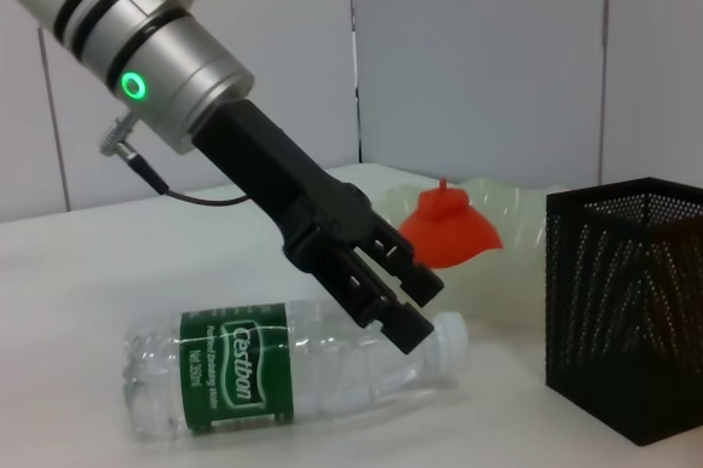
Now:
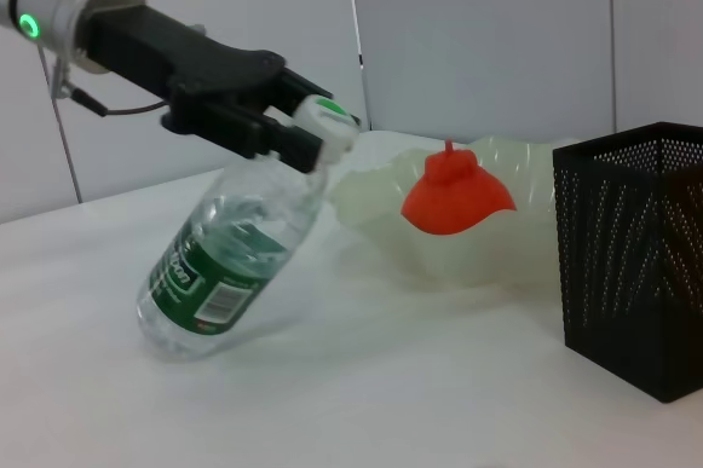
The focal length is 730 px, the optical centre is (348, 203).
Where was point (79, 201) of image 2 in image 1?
[67, 208]
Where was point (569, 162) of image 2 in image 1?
[562, 208]
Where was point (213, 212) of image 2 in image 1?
moved
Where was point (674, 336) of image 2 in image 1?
[652, 382]
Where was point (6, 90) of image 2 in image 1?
[7, 95]
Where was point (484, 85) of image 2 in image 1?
[476, 127]
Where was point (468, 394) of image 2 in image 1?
[451, 425]
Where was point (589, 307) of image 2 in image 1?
[572, 349]
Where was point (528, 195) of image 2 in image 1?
[515, 236]
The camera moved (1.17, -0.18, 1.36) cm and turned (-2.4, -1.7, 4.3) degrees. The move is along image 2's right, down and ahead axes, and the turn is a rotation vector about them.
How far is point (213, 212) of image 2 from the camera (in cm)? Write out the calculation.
Match in image 1: it moved, so can't triangulate
Depth ≈ 40.6 cm
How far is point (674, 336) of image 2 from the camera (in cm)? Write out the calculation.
Match in image 1: (652, 382)
Lens distortion: small
Corrected for the turn = (652, 382) rotated by (2.4, 1.7, -4.3) degrees = (686, 328)
Disparity in x = 686 - 674 = 12 px
Pixels from centre = 686 - 348 = 338 px
Depth = (focal length * move right - pixels from centre * move ahead) / disparity = (730 * 1.17 - 338 * 1.36) / 12 = (854.1 - 459.68) / 12 = 394.42 / 12 = 32.9 cm
